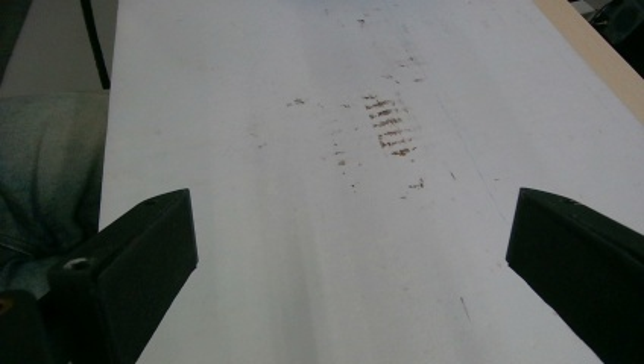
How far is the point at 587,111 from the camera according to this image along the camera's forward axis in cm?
33.4

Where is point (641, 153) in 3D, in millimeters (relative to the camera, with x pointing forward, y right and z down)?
(312, 304, -26)

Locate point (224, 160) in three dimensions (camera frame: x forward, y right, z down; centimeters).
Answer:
(26.5, -7.8, -1.7)

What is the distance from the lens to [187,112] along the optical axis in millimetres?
284

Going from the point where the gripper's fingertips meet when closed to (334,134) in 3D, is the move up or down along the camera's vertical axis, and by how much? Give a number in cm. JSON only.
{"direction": "up", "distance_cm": 4.8}

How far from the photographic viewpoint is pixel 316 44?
344 millimetres

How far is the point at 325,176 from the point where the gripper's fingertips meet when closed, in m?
0.154

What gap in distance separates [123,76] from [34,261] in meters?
0.214

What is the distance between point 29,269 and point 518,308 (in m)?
0.429

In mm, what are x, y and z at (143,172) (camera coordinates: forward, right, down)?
(252, -137, -7)

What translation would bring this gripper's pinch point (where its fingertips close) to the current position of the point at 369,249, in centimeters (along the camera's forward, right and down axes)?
(12.7, 2.6, 4.3)

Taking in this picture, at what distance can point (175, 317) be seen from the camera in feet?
0.671

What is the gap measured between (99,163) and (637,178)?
555 millimetres

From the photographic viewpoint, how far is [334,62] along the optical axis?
333 mm

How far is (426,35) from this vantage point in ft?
1.217

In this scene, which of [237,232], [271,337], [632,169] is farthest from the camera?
[632,169]

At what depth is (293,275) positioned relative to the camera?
0.225 m

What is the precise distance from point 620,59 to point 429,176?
12.29 inches

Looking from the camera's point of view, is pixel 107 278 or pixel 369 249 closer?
pixel 107 278

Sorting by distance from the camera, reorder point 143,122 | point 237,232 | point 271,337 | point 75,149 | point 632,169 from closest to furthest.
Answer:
point 271,337
point 237,232
point 143,122
point 632,169
point 75,149

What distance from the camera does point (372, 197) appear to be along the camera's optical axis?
0.261m

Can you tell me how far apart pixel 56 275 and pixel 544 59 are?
459 millimetres

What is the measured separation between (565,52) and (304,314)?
41.4 centimetres

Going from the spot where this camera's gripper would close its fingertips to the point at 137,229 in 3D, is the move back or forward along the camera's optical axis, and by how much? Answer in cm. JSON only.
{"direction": "back", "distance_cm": 4.2}

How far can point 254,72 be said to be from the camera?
31.6 centimetres

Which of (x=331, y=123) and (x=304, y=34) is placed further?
(x=304, y=34)
